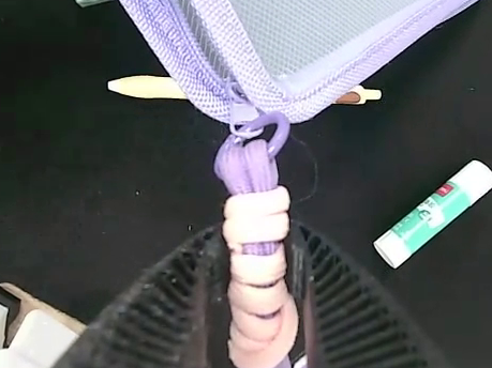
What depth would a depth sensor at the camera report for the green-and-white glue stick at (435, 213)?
11.8 inches

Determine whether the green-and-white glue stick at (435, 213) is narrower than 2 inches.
yes

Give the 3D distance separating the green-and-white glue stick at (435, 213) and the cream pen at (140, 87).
7.4 inches

